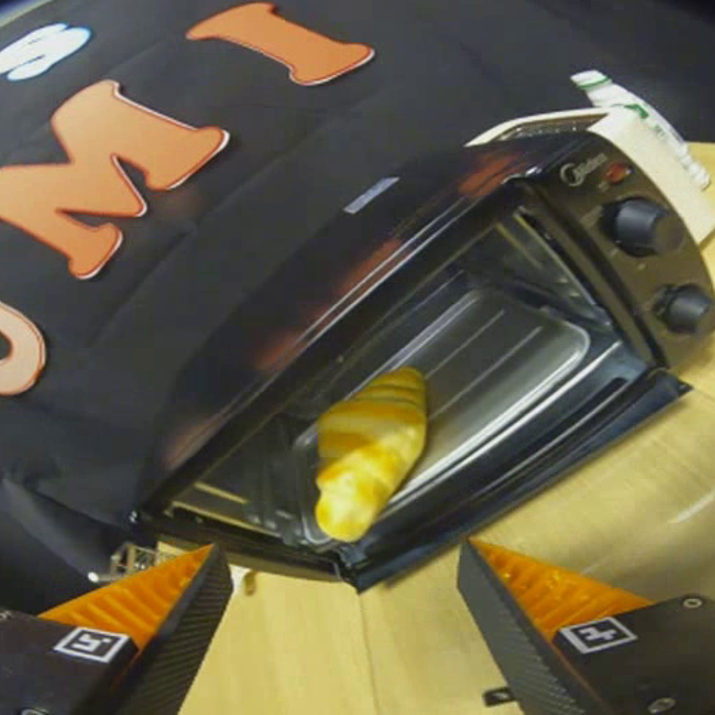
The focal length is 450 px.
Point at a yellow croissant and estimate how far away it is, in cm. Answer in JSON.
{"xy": [373, 449], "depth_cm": 27.0}
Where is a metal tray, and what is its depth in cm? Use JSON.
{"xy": [506, 369], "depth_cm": 26.2}
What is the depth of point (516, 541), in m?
0.268
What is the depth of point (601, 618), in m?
0.080
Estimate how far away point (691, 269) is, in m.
0.163
